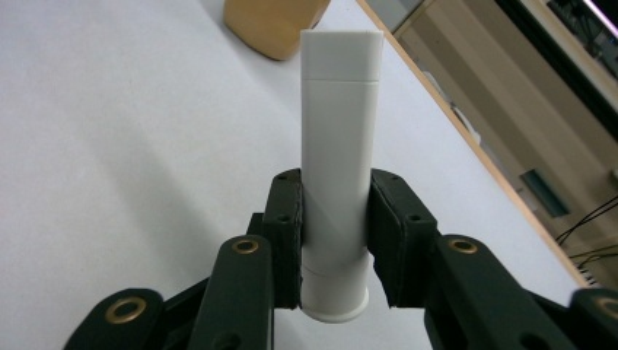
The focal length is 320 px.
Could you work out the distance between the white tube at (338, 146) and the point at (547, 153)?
Roughly 141.8 cm

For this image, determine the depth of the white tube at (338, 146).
Roughly 8.2 cm

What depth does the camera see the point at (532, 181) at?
Roughly 122.8 cm

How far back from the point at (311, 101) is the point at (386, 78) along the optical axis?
Roughly 26.9 cm

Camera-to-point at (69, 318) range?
Roughly 10.5 cm

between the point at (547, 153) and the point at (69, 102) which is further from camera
The point at (547, 153)

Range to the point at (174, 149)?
Roughly 15.8 cm

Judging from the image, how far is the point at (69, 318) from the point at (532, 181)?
Roughly 147.8 cm

